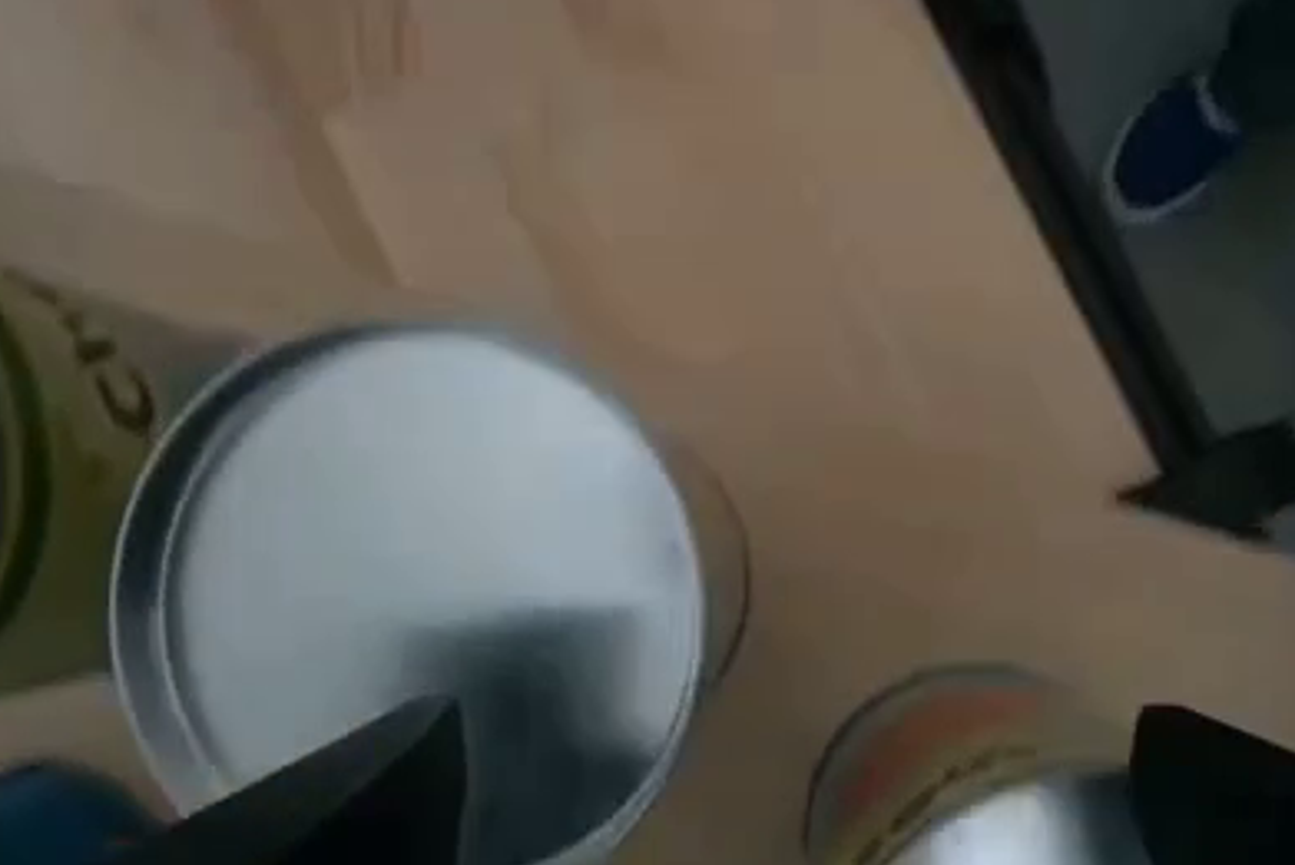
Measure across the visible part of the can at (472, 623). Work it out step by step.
Actual span ~ 6.8 cm
Endpoints: (140, 490), (690, 711)
Span in pixels = sqrt((690 - 140)**2 + (711 - 490)**2) = 593 px
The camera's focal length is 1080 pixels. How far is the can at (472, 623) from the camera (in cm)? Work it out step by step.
Distance = focal length * actual span / span in pixels = 1080 * 6.8 / 593 = 12.4 cm
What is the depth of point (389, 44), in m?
0.364
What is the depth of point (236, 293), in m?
0.221
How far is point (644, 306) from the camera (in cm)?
36.2
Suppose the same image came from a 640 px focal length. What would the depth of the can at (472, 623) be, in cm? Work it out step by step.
Distance = focal length * actual span / span in pixels = 640 * 6.8 / 593 = 7.3 cm
